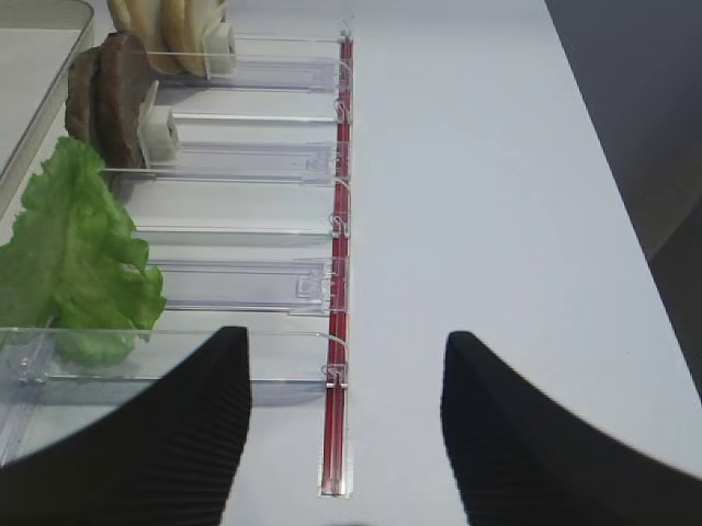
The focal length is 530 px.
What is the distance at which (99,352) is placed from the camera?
267mm

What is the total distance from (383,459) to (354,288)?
0.312 ft

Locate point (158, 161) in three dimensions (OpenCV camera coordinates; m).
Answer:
(-0.131, -0.057, 0.361)

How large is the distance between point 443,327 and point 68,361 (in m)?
0.19

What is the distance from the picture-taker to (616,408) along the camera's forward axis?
0.879ft

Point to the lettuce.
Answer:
[72,258]

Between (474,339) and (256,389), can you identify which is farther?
(256,389)

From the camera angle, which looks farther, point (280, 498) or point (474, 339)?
point (280, 498)

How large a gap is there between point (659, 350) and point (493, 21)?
12.58 inches

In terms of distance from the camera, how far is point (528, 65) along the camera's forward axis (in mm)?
441

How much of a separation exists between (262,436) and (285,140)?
206 millimetres

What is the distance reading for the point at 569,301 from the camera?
305mm

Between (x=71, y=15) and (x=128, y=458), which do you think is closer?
(x=128, y=458)

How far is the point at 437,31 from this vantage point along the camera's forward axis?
0.47m

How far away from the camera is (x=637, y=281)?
31.6cm

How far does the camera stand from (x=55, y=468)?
6.3 centimetres

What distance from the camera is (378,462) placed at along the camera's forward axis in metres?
0.25

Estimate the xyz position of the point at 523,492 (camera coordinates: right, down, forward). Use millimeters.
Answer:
(23, 33, 73)
